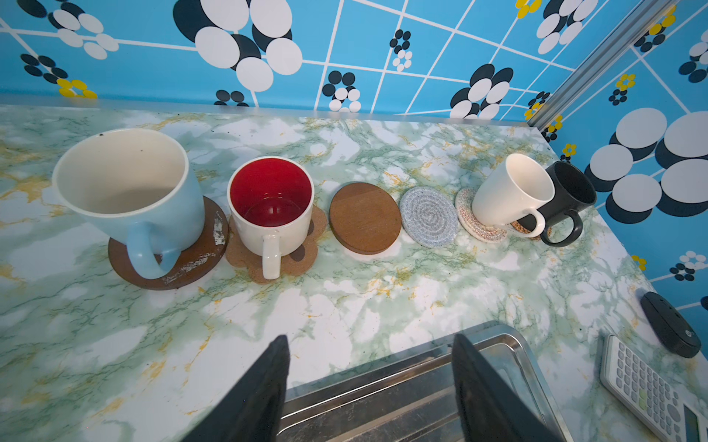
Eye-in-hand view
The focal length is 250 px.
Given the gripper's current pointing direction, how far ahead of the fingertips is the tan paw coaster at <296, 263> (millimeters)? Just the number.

189

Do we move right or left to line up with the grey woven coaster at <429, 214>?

right

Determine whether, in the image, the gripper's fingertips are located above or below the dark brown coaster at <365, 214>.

below

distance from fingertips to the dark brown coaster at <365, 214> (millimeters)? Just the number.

281

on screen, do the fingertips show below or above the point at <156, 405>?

above

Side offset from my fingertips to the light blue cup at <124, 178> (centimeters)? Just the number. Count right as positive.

-23.0

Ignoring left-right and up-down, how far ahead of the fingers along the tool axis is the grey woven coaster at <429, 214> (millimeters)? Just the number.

299

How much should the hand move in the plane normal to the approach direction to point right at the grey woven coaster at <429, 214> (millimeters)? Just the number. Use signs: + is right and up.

105, -106

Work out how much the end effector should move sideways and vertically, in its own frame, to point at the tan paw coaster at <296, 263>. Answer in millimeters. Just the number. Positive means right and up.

-88, -113

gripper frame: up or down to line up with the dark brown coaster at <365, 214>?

down

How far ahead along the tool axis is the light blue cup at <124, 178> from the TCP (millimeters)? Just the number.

159

